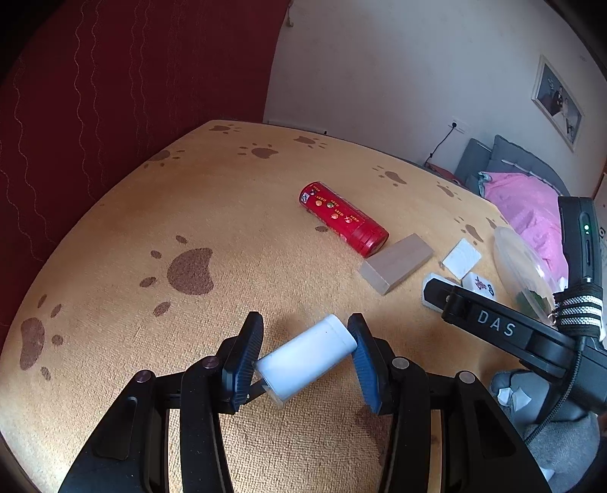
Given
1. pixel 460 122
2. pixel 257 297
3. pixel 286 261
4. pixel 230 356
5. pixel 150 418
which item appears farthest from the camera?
pixel 460 122

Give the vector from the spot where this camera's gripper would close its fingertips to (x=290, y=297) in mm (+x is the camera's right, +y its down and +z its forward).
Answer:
(-9, -7, 27)

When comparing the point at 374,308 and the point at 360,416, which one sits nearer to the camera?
the point at 360,416

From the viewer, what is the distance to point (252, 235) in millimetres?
191

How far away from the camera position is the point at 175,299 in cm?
13.5

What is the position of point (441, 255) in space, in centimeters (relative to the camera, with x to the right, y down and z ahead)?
(15.7, -0.3, 23.5)

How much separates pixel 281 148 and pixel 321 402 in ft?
1.122

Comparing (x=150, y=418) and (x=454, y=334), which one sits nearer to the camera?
(x=150, y=418)

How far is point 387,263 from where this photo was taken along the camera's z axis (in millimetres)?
181

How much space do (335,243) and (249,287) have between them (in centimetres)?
8.9

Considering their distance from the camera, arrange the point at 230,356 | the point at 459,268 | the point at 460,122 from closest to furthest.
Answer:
1. the point at 230,356
2. the point at 459,268
3. the point at 460,122

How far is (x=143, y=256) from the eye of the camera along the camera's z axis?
5.88 inches

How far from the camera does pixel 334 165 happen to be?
33.1 cm

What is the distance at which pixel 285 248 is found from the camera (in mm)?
189

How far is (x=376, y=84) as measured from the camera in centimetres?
116.8

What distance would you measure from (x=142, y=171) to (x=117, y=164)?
3.8 centimetres

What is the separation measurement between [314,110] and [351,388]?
1613mm

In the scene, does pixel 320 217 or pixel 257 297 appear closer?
pixel 257 297

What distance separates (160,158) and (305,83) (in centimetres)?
137.9

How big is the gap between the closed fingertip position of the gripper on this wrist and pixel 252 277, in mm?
52

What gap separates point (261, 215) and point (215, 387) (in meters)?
0.168

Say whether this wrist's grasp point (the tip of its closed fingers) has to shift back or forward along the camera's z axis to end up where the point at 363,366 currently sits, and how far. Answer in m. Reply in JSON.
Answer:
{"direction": "back", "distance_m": 0.046}

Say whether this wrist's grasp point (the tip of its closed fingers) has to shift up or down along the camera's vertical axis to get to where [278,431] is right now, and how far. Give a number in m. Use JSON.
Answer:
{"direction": "down", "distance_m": 0.055}

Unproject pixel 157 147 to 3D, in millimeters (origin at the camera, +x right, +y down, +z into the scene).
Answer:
(-225, -169, 278)

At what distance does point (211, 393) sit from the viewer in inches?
2.43

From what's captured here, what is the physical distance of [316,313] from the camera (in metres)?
0.154

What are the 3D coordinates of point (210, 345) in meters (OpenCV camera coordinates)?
(-0.054, 0.051, 0.121)
